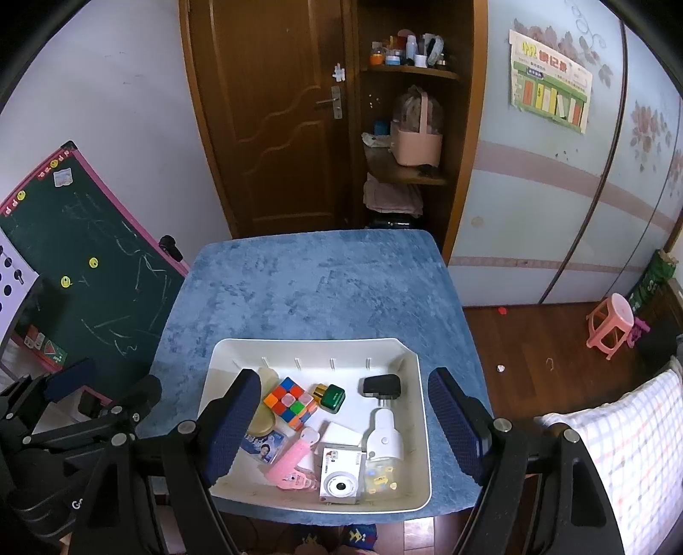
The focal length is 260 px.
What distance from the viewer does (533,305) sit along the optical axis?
4.200 feet

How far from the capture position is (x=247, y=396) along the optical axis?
10.3 centimetres

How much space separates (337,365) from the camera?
420 mm

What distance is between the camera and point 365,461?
308 millimetres

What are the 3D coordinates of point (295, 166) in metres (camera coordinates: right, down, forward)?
(-0.280, -0.749, 1.311)

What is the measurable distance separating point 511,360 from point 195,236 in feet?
5.673

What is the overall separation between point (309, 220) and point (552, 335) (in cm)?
162.1

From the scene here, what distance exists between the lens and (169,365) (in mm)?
435

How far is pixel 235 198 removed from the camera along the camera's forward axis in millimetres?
1451

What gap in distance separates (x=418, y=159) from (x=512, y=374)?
1.034 metres

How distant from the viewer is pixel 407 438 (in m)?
0.342

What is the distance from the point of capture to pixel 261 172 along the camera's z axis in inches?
52.18

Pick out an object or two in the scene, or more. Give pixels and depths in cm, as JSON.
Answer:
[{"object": "black plug adapter", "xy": [381, 387], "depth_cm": 38.2}, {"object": "blue plush tablecloth", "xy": [316, 290], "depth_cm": 54.3}, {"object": "multicoloured puzzle cube", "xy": [290, 402], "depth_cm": 34.1}, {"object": "pink hair roller", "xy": [293, 459], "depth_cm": 30.5}, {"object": "gold cap", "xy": [319, 392], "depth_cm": 37.1}, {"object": "white plastic tray", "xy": [421, 410], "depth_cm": 30.4}]

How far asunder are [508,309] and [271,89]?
171.7cm

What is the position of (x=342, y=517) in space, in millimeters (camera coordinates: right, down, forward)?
(-4, 298, 275)

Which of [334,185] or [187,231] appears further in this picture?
[334,185]

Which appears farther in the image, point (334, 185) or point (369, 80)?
point (334, 185)

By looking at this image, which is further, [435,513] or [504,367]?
[504,367]
